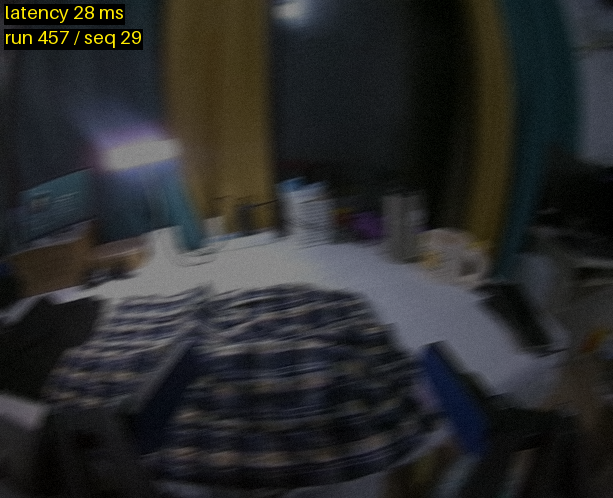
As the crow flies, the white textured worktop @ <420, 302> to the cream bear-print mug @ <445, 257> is 10 cm.
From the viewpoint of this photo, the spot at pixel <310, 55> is 60 cm away.
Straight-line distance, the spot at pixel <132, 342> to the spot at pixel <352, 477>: 36 cm.
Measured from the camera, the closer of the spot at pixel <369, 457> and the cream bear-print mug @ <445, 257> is the spot at pixel <369, 457>.
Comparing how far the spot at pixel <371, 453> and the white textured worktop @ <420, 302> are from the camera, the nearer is the spot at pixel <371, 453>.
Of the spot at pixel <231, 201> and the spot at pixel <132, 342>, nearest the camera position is the spot at pixel <132, 342>.
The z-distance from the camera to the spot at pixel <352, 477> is 17 cm.
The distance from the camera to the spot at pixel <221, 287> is 50 cm.
